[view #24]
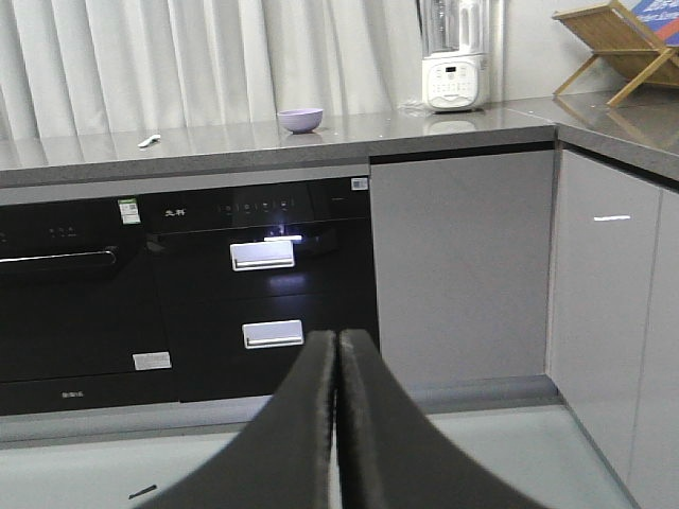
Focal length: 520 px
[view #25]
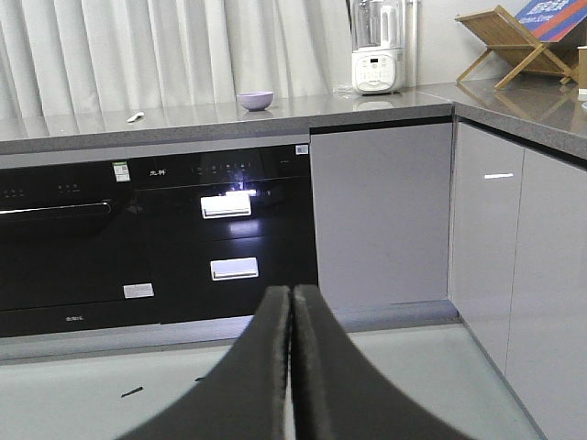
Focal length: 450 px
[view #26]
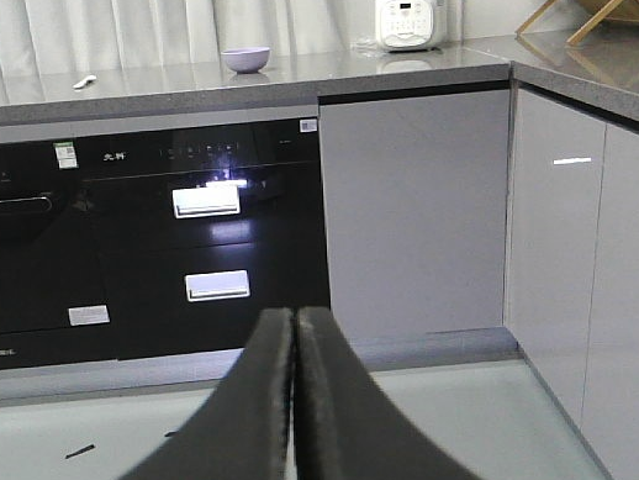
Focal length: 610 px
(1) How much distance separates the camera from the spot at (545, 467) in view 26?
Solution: 1.37 m
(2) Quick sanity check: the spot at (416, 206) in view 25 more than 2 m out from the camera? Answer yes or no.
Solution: no
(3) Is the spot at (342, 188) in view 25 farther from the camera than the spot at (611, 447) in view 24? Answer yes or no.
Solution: yes
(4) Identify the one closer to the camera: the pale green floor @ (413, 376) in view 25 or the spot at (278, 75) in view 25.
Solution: the pale green floor @ (413, 376) in view 25
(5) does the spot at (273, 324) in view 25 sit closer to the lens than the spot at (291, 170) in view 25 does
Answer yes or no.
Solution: yes
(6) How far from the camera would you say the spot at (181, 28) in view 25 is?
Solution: 1.94 m
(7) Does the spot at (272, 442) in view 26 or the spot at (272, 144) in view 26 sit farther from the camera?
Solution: the spot at (272, 144) in view 26
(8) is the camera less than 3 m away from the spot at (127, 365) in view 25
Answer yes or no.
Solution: yes
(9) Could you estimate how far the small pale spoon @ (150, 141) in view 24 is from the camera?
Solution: 1.53 m
